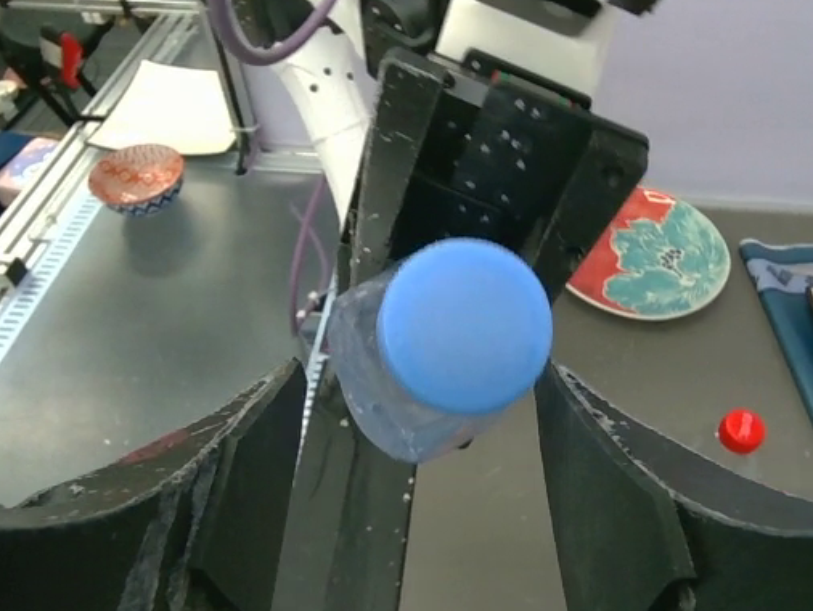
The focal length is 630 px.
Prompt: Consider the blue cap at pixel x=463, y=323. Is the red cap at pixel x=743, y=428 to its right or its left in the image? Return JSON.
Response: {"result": "right"}

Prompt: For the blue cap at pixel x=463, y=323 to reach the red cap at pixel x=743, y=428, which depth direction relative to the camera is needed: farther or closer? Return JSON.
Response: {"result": "farther"}

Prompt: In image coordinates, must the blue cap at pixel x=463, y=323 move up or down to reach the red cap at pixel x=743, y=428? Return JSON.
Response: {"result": "down"}

